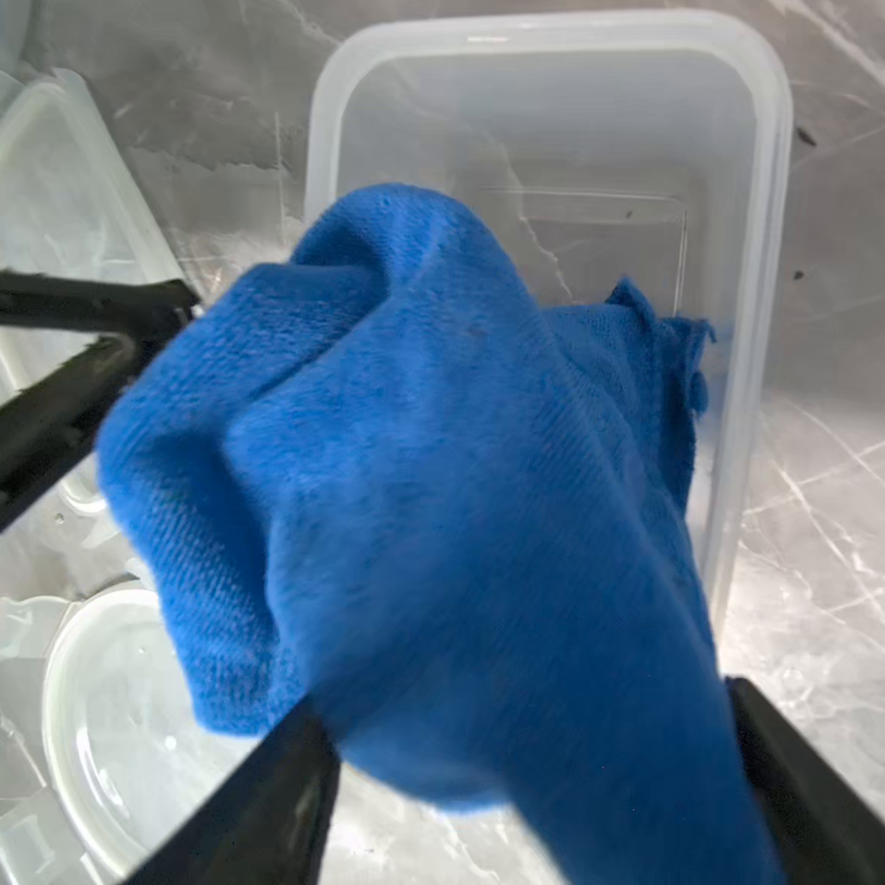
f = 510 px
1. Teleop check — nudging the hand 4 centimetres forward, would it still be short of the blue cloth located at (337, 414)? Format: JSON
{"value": false}
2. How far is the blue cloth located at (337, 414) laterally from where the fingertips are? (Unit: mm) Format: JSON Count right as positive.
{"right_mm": -31}
